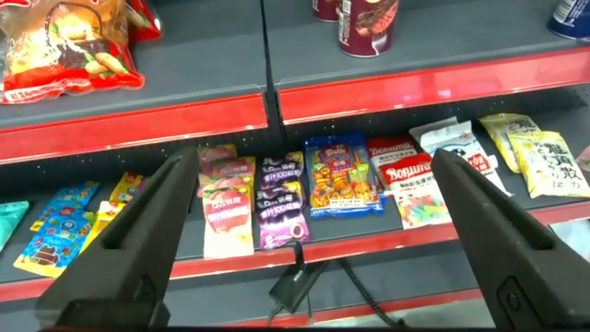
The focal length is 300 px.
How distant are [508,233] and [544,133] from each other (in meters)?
0.897

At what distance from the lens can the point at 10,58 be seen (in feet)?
1.231

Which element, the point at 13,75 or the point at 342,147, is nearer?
the point at 13,75

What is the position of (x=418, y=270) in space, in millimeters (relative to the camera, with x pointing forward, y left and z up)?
(1007, -410, -332)

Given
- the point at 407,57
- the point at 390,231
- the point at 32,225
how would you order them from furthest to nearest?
the point at 32,225
the point at 390,231
the point at 407,57

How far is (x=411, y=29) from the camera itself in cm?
39.1

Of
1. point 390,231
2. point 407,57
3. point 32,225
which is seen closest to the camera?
point 407,57

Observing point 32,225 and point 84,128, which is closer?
point 84,128

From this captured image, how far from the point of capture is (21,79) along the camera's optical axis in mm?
371

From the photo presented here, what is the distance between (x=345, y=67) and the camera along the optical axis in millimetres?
348

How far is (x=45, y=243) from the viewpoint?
2.493ft

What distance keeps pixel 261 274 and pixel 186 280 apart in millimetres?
253

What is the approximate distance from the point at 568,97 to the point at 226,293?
116.0 centimetres

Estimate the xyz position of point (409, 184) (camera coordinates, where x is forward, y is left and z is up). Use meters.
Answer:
(0.687, -0.261, -0.030)

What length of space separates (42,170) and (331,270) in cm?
93.4

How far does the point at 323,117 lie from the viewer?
1.149ft

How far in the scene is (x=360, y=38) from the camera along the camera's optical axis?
347 mm

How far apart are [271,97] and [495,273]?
0.995ft

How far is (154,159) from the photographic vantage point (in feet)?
2.807

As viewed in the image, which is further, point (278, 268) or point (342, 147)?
point (278, 268)

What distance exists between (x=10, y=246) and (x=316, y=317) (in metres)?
0.890

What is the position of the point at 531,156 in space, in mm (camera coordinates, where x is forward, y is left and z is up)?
(721, -569, 38)

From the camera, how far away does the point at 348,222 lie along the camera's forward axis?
2.218ft
